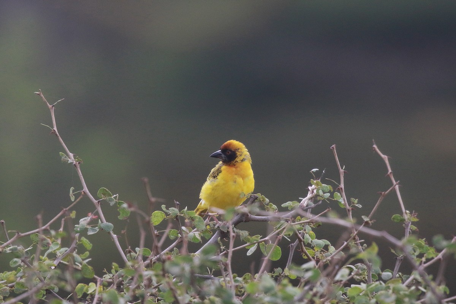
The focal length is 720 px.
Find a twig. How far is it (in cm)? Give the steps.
Location: (80, 176)
Endpoints: (39, 89), (125, 262)
Apparent span = √((125 - 39)² + (262 - 89)²) = 193 px
Real span ≈ 18.0 cm
Depth = focal length · real span / apparent span = 720 · 18.0 / 193 = 67.2 cm
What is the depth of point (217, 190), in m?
0.964
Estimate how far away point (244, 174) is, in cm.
98.2
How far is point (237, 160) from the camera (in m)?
1.014
